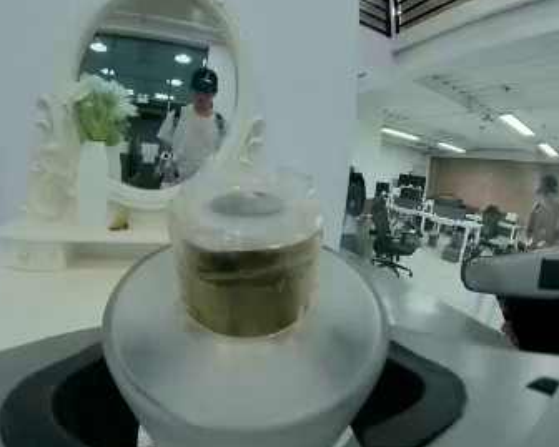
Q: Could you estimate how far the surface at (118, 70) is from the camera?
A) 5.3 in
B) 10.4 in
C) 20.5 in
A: C) 20.5 in
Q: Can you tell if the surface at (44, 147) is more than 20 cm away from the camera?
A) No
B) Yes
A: B) Yes
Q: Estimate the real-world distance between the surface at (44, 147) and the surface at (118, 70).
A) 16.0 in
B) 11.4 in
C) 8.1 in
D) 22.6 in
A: B) 11.4 in
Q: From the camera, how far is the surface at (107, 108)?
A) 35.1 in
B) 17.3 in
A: B) 17.3 in
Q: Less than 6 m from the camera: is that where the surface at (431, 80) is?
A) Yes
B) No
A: A) Yes
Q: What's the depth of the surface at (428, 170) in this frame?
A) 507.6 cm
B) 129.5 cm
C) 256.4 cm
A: A) 507.6 cm
